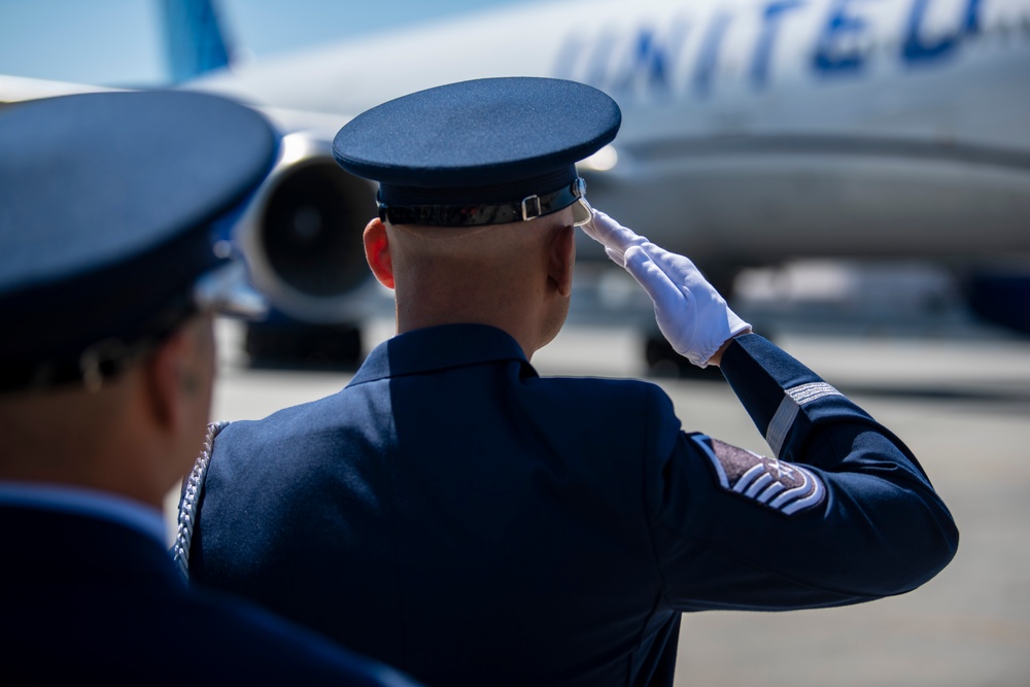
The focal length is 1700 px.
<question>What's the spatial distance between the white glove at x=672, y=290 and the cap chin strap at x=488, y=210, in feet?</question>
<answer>0.8 ft</answer>
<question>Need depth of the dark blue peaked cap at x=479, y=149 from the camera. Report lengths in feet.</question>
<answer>5.1 ft</answer>
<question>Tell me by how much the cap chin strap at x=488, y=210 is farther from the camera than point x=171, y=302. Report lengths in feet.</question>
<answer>1.1 ft</answer>
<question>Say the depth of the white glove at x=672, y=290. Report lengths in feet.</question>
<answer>5.6 ft</answer>
